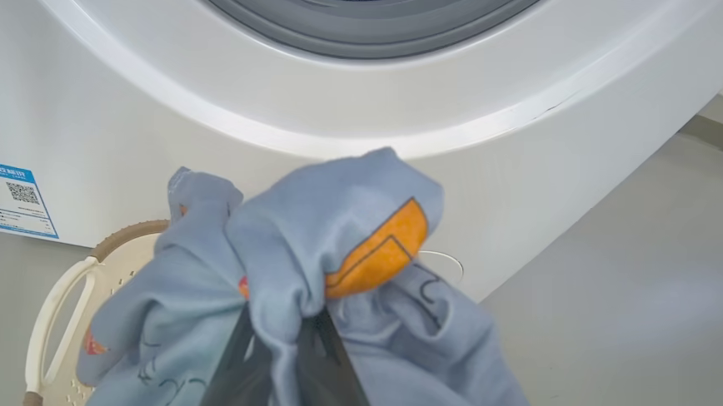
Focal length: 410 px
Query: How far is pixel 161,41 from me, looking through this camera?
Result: About 27.1 cm.
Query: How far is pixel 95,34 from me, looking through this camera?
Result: About 25.3 cm.
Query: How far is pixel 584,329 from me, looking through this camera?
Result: About 62.3 cm.
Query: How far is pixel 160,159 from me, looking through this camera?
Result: About 32.6 cm.
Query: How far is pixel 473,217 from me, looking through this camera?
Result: About 40.6 cm.
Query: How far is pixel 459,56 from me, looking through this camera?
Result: About 30.6 cm.
